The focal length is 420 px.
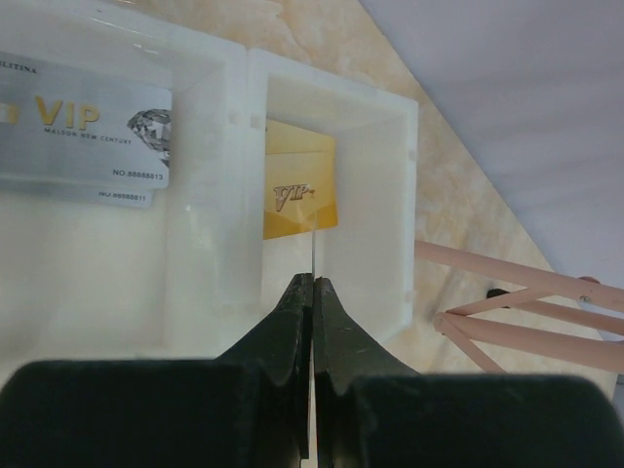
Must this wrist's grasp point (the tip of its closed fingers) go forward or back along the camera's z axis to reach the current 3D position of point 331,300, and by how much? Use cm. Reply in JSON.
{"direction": "back", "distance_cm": 3.2}

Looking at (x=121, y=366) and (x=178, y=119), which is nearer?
(x=121, y=366)

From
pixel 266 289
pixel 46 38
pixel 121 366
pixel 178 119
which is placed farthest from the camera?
pixel 266 289

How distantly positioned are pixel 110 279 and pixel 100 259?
0.01 metres

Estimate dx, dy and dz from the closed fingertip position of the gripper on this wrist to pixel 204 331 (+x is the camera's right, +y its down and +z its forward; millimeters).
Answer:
(-52, 28, 54)

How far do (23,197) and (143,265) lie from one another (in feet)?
0.23

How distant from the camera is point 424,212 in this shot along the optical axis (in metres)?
0.39

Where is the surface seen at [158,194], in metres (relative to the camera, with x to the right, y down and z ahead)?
(-0.090, -0.023, 0.247)

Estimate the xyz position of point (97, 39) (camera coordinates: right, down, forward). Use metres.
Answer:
(-0.088, -0.080, 0.171)

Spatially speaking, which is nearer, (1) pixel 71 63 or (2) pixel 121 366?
(2) pixel 121 366

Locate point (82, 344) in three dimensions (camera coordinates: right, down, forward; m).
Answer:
(-0.123, 0.060, 0.224)

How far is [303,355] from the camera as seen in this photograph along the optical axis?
0.278 feet

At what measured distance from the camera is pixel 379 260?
275 mm

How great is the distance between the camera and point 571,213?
455mm

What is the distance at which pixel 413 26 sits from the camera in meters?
0.35

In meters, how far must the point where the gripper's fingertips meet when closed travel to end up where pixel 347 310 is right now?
0.15

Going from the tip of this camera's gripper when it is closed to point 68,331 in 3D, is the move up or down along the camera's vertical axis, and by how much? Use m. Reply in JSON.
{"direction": "down", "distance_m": 0.032}

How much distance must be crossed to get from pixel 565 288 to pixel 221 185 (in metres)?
0.21

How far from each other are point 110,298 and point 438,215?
29.4cm

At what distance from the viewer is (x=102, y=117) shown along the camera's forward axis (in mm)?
208

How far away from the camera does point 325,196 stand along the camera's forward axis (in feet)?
0.98

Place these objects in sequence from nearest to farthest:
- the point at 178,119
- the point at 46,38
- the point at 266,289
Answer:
1. the point at 46,38
2. the point at 178,119
3. the point at 266,289

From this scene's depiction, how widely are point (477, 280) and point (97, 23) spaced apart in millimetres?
404

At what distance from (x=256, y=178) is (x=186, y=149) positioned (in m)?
0.05

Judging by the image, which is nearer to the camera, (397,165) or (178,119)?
(178,119)

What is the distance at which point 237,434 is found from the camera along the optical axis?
0.104ft

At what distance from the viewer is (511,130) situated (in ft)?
1.30
